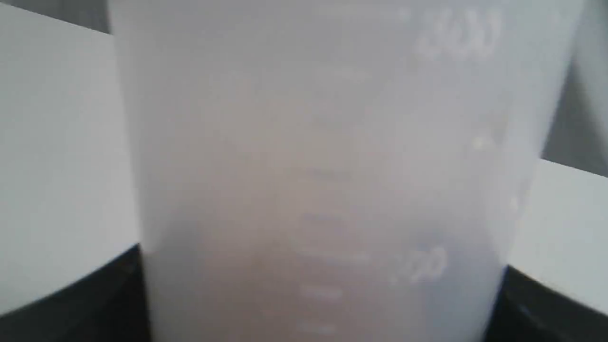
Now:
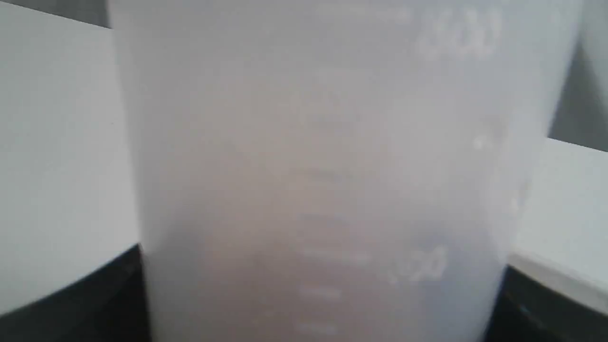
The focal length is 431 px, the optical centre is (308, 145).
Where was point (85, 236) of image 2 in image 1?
[92, 245]
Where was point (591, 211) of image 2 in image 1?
[570, 232]
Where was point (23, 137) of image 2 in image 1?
[29, 146]
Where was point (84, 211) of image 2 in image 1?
[90, 220]
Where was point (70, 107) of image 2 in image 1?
[74, 117]
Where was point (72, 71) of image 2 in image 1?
[76, 81]
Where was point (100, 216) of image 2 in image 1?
[105, 226]
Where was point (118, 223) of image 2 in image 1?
[122, 232]
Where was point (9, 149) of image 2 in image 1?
[17, 157]
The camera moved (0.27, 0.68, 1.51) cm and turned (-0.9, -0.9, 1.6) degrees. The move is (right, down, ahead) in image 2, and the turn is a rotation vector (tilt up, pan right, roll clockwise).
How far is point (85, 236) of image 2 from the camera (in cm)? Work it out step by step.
In image 1: (92, 245)
Lens distortion: small
Corrected for the turn = (92, 245) rotated by (0.9, 0.9, -1.6) degrees = (104, 243)
Parallax in x = 104 - 85 = 19 px
Pixels from centre = 104 - 308 = -204 px
Depth = (focal length * move right - pixels from centre * move ahead) / parallax = (431 * 0.27 - (-204) * 1.51) / 19 = (116.37 - (-308.04)) / 19 = 424.41 / 19 = 22.3 cm
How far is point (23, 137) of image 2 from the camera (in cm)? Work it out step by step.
In image 1: (29, 146)
Lens distortion: small
Corrected for the turn = (29, 146) rotated by (0.9, 0.9, -1.6) degrees = (39, 147)
Parallax in x = 39 - 23 = 16 px
Pixels from centre = 39 - 308 = -269 px
Depth = (focal length * move right - pixels from centre * move ahead) / parallax = (431 * 0.27 - (-269) * 1.51) / 16 = (116.37 - (-406.19)) / 16 = 522.56 / 16 = 32.7 cm
